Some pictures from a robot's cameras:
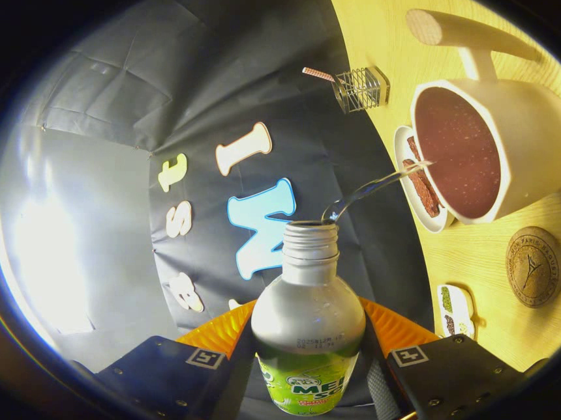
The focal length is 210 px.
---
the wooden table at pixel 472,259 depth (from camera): 18.9 cm
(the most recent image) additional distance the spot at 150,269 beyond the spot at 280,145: 34.2 cm
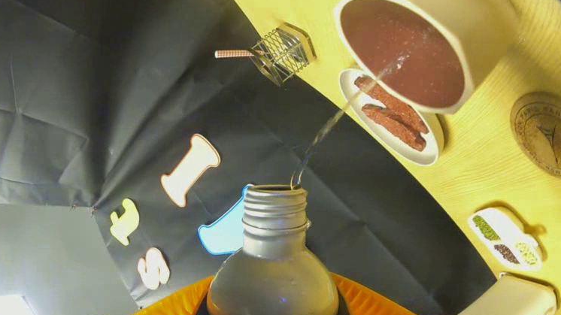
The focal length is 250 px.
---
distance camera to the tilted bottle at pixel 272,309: 8.1 cm
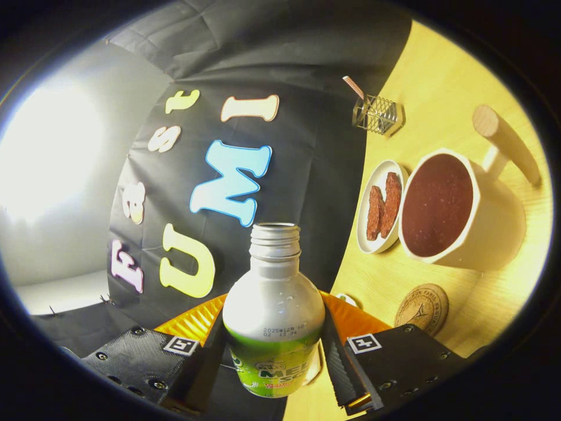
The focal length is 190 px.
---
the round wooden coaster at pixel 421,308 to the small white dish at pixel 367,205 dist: 28.5 cm
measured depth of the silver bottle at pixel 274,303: 8.9 cm
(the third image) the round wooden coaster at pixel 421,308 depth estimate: 13.7 cm
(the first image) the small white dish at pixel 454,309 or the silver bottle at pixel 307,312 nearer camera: The silver bottle
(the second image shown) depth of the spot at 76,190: 103.4 cm
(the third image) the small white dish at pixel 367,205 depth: 38.7 cm
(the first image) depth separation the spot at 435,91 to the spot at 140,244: 108.6 cm
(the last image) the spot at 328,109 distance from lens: 68.6 cm
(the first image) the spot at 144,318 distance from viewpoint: 98.9 cm
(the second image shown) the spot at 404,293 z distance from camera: 48.0 cm
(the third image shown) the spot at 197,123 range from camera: 79.8 cm
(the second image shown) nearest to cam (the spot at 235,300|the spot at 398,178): The spot at 235,300
